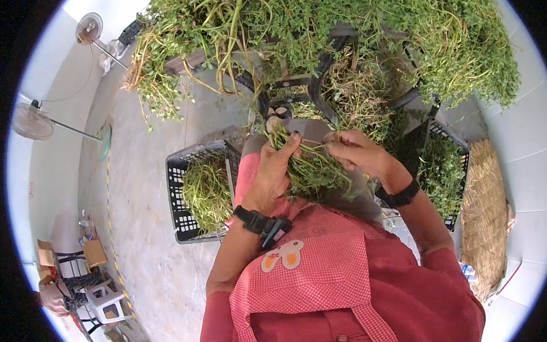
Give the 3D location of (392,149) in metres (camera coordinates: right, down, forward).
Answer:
(0.670, -0.125, 0.883)

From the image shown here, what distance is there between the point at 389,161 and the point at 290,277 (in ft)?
0.76

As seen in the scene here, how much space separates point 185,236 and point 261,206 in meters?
0.69

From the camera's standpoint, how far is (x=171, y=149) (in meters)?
1.20

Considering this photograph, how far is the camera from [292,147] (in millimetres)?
308

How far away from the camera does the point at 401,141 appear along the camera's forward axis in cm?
94.7

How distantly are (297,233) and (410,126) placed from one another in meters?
1.13

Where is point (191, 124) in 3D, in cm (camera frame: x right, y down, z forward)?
(-60.4, -34.0, 122.2)

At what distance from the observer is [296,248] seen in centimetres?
25.2

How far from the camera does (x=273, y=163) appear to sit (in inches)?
12.20

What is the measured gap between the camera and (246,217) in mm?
306

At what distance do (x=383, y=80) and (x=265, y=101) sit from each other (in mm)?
752

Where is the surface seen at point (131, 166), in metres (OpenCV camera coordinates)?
(-1.324, -0.042, 1.336)

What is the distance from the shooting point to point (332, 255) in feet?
0.72

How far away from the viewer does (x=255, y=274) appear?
0.22 m

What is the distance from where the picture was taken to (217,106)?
1.19m

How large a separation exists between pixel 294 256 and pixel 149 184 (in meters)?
1.43

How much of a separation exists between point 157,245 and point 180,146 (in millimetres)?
738
